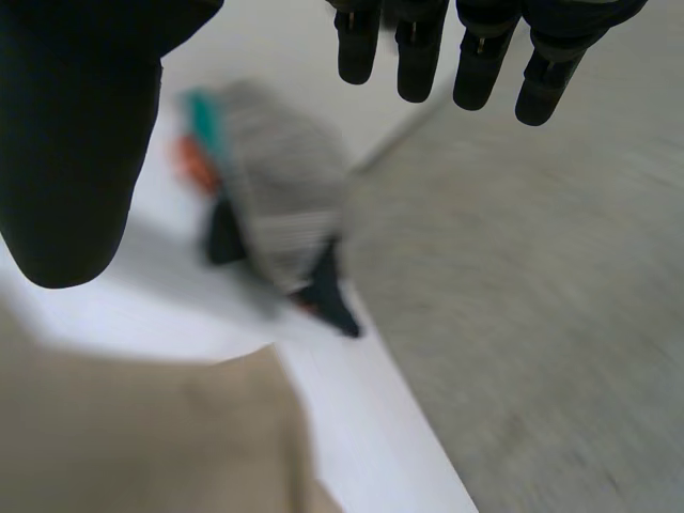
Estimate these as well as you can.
Q1. Estimate the real-world distance between point (393,328) and the tan garment located at (140,438). Report lengths in inches. Reply in plain English.
A1. The vector from point (393,328) to the tan garment located at (140,438) has a length of 22.1 in.

Q2. Estimate the real-world distance between point (258,468) and point (162,340). Report lengths in inches. Reply in plain English.
A2. The vector from point (258,468) to point (162,340) has a length of 4.5 in.

Q3. Estimate the real-world distance between point (233,175) and point (304,181). Report lengths in inches. Reply in plain English.
A3. The vector from point (233,175) to point (304,181) has a length of 3.1 in.

Q4. Estimate the real-world distance between point (63,344) and point (169,413). Report lengths in inches. Reply in plain English.
A4. The vector from point (63,344) to point (169,413) has a length of 3.0 in.

Q5. From the camera's viewpoint, is point (304,181) closer in than point (169,413)? (Y/N)
A5. N

Q6. Tell me the distance from the viewpoint to the tan garment located at (140,438). Report lengths in inches. Reply in plain English.
A6. From where the picture was taken, the tan garment located at (140,438) is about 9.5 in away.

Q7. Which is nearer to us in this shot, point (233,175) or point (258,468)? Reply in plain English.
A7. Out of point (233,175) and point (258,468), closest to the camera is point (258,468).

Q8. Compare the depth of point (63,344) and point (393,328). Which is farther? Reply in plain English.
A8. Of point (63,344) and point (393,328), the more remote from the camera is point (393,328).

